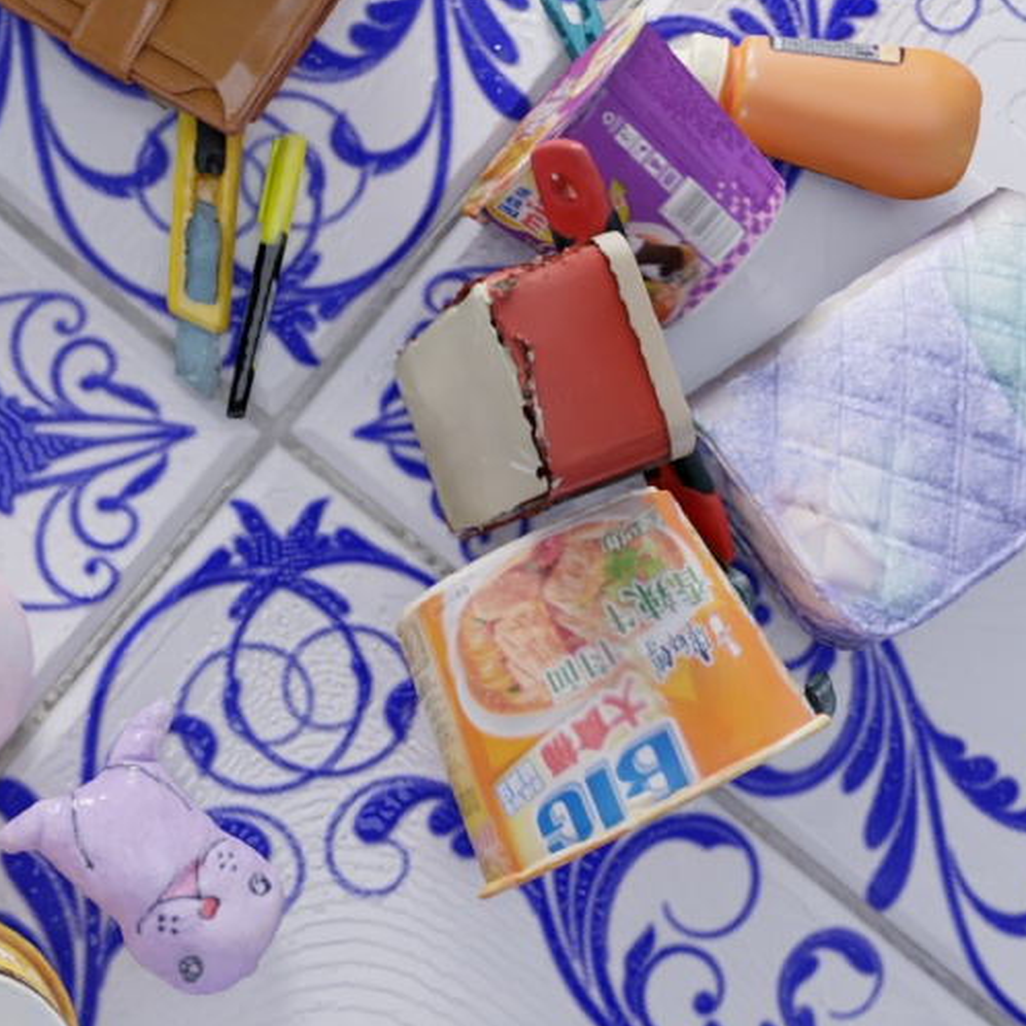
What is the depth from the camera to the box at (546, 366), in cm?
72.3
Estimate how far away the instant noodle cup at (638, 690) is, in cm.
73.0
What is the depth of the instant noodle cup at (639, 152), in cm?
78.6
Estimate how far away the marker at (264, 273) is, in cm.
78.8
